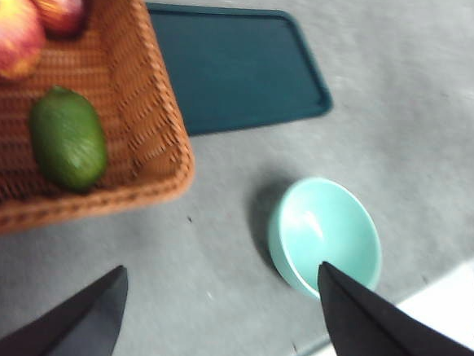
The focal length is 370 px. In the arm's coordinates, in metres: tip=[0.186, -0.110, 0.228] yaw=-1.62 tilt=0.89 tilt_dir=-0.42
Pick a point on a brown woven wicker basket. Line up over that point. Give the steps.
Brown woven wicker basket: pixel (148, 111)
Where the gripper would land: (119, 329)
Gap right in the image ≈ -0.005 m (as if seen from straight overhead; perspective puts the point's pixel right of the landing spot)
Gap up in the image ≈ 0.178 m
Image right, in the arm's axes = (cos(yaw), sin(yaw)) = (cos(-1.62), sin(-1.62)) = (-0.049, -0.999)
Image up, in the arm's axes = (-sin(yaw), cos(yaw)) = (0.999, -0.049)
Move = gap right × image right + gap up × image up = -0.005 × (-0.049, -0.999) + 0.178 × (0.999, -0.049) = (0.178, -0.004) m
New position = tip + move = (0.186, -0.110) + (0.178, -0.004) = (0.364, -0.114) m
Length of the move = √(0.178² + (-0.004)²) = 0.178 m
Lined up before moving (within 0.02 m)? 0.178 ≥ 0.02, so no
